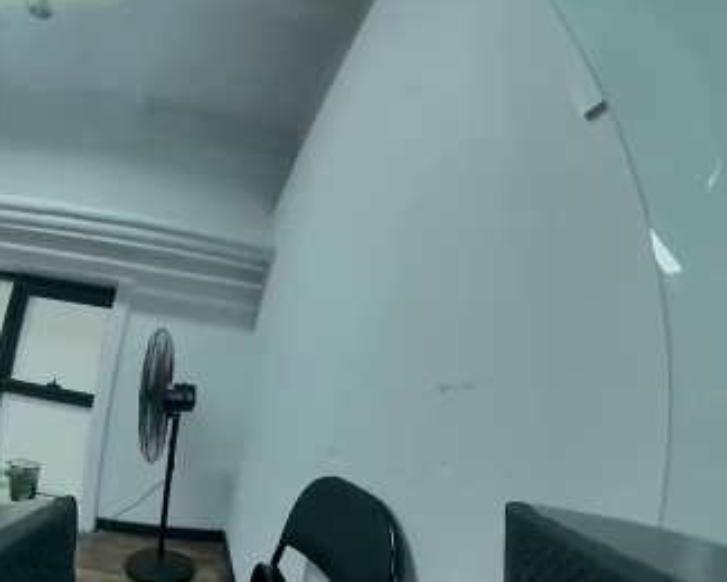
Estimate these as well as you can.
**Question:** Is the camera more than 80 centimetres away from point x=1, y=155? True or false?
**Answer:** True

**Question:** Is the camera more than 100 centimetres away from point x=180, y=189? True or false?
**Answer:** True

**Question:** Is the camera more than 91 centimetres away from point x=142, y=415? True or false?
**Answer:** True

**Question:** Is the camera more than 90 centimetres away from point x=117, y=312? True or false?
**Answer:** True

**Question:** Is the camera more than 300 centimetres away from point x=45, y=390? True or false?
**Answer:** False

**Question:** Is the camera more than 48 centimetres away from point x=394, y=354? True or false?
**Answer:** True

